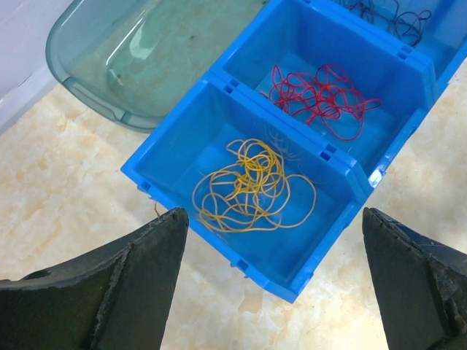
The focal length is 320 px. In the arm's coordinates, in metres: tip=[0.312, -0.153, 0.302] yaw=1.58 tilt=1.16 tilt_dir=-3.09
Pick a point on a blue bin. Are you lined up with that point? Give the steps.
Blue bin: at (278, 255)
Where the gripper would land if lowered vertically: (296, 250)
Error right in the image ~ -0.024 m
Error up in the image ~ -0.007 m
Image right, in the arm's axes = (cos(yaw), sin(yaw)) = (cos(1.58), sin(1.58)) = (-0.009, 1.000)
Image up, in the arm's axes = (-sin(yaw), cos(yaw)) = (-1.000, -0.009)
Move = error right * image right + error up * image up = -0.024 * (-0.009, 1.000) + (-0.007) * (-1.000, -0.009) = (0.007, -0.024) m
New position = tip + move = (0.312, -0.153) + (0.007, -0.024) = (0.319, -0.177) m
Distance to move = sqrt(0.007**2 + (-0.024)**2) = 0.025 m
Lined up (within 0.02 m)? 0.025 >= 0.02, so no
